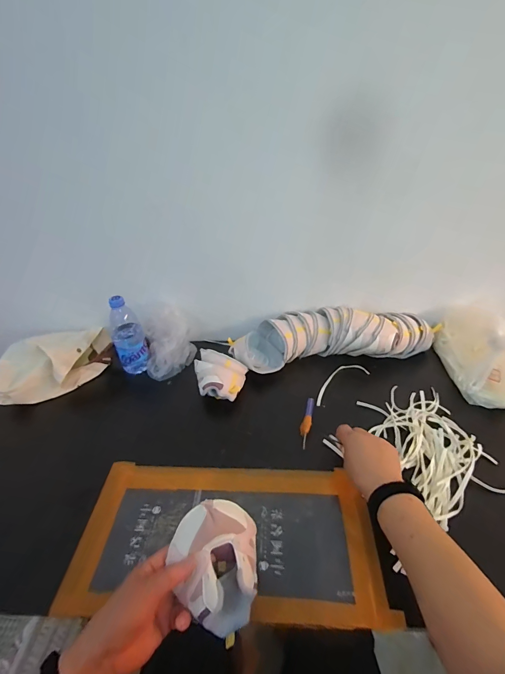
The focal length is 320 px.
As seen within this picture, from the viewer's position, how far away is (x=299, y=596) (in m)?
0.42

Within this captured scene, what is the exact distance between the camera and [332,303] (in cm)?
83.1

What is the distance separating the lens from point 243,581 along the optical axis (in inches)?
14.90

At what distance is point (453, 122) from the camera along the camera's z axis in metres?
0.64

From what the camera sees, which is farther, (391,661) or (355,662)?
(391,661)

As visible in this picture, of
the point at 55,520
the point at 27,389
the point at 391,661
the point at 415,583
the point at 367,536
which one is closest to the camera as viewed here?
the point at 415,583

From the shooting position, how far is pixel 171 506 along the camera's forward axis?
1.711ft

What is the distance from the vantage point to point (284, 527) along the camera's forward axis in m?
0.49

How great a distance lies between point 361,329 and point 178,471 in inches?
19.21

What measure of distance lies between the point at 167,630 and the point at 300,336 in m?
0.56

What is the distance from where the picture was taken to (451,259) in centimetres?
77.2

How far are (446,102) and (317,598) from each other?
2.812ft

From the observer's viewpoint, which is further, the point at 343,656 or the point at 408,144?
the point at 408,144

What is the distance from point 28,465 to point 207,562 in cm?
51.6

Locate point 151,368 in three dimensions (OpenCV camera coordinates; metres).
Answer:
(-0.243, 0.075, 0.783)

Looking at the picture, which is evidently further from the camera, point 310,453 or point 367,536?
point 310,453

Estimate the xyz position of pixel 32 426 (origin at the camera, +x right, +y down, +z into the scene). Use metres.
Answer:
(-0.487, 0.197, 0.720)

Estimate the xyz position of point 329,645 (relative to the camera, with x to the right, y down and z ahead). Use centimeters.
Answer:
(12.7, 50.8, 53.5)

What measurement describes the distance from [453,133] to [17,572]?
3.873 feet

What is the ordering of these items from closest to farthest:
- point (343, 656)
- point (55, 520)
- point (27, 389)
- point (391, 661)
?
point (343, 656), point (55, 520), point (27, 389), point (391, 661)

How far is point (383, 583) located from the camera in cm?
42.8

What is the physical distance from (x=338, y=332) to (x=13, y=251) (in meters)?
1.11

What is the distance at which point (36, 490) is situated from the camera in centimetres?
67.0
